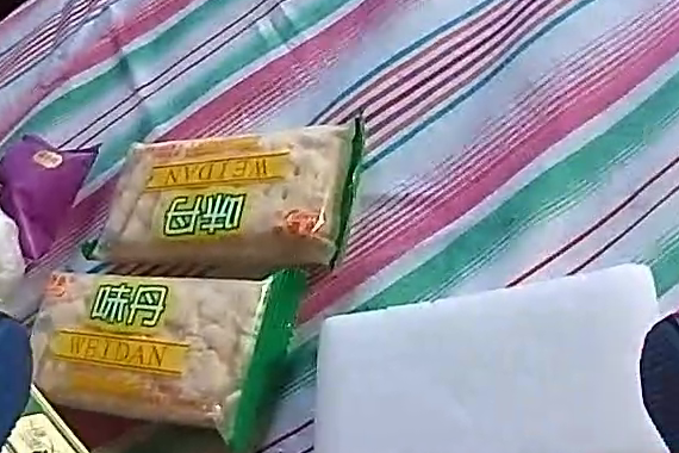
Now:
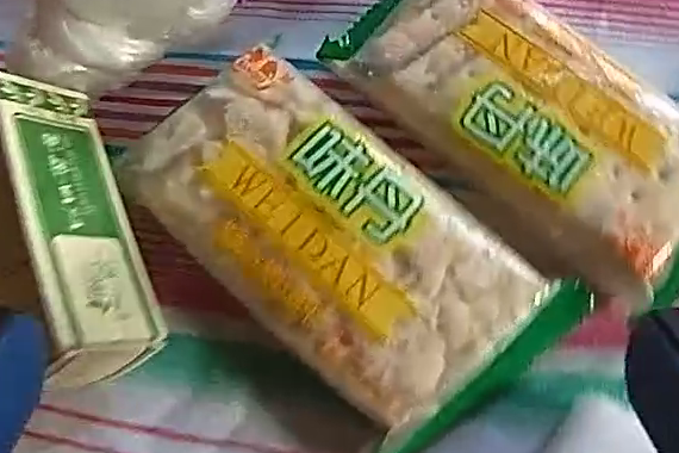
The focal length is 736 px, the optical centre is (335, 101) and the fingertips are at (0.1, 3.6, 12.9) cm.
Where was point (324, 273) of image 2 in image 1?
[133, 362]
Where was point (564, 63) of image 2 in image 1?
[208, 160]
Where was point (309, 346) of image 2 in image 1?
[150, 407]
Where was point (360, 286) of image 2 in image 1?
[155, 355]
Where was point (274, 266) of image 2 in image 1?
[108, 376]
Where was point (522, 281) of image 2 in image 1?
[248, 291]
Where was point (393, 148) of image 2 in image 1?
[147, 275]
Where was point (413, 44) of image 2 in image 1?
[124, 213]
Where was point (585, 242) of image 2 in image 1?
[269, 244]
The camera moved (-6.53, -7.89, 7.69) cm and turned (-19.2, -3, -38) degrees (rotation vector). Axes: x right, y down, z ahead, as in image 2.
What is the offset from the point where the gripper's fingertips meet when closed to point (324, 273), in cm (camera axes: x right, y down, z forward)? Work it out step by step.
Match in image 1: (133, 362)
Lens distortion: significant, but it mostly cancels in the depth
With the camera's turn undone = (133, 362) rotated by (19.2, 3, 38) degrees = (142, -37)
Disparity in y = -37 - 273 = -310 px
Pixels from centre = -37 - 101 = -138 px
Depth = (focal length × move down - pixels from centre × move ahead) / disparity = (736 × (-7.89) - (-138) × 7.69) / (-310) = (-5807.04 - (-1061.22)) / (-310) = -4745.82 / (-310) = 15.3 cm
Right of the camera = (x - centre x) × depth / focal length = (324 - 335) × 15.3 / 736 = -0.2 cm
Down from the camera = (y - centre y) × depth / focal length = (273 - 101) × 15.3 / 736 = 3.6 cm
Offset = (right, down, depth) - fingertips = (-0.2, 3.6, 15.3) - (0.1, 3.6, 12.9) = (-0.3, 0.0, 2.4) cm
Between the fingers? no
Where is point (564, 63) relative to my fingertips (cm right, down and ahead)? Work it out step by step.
Match in image 1: (208, 160)
Lens distortion: small
With the camera's turn undone = (208, 160) rotated by (19.2, 3, 38) degrees = (312, -156)
Disparity in x = 312 - 564 = -252 px
Pixels from centre = 312 - 335 = -23 px
Depth = (focal length × move right - pixels from centre × move ahead) / disparity = (736 × (-6.53) - (-23) × 7.69) / (-252) = (-4806.08 - (-176.87)) / (-252) = -4629.21 / (-252) = 18.4 cm
Right of the camera ≈ 5.9 cm
Down from the camera ≈ -1.0 cm
Offset = (right, down, depth) - fingertips = (5.9, -1.0, 18.4) - (0.1, 3.6, 12.9) = (5.8, -4.6, 5.5) cm
Between the fingers? no
